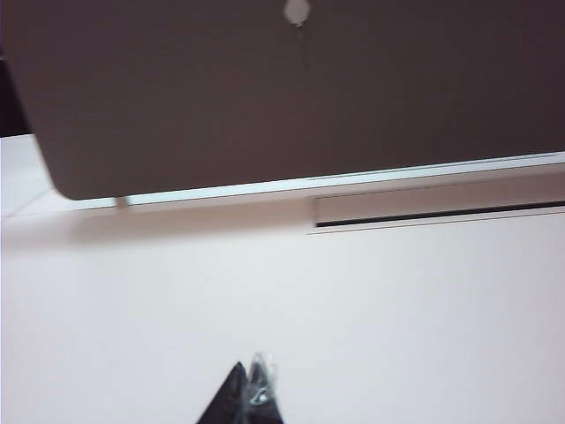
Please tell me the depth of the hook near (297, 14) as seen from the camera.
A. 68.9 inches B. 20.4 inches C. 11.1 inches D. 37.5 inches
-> B. 20.4 inches
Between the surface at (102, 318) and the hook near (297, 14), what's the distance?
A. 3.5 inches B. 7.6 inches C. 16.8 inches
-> C. 16.8 inches
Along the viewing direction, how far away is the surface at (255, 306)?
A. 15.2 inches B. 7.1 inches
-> A. 15.2 inches
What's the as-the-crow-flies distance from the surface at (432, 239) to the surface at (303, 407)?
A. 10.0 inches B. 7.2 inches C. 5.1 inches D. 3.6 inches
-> A. 10.0 inches
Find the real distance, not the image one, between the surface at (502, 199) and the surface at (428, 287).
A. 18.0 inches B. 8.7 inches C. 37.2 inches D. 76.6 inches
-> B. 8.7 inches
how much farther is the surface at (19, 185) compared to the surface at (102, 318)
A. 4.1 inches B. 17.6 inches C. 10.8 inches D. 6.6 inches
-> B. 17.6 inches
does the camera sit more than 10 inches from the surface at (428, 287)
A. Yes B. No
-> A. Yes
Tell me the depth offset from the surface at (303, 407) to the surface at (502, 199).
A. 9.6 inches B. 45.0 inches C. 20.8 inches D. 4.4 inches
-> A. 9.6 inches
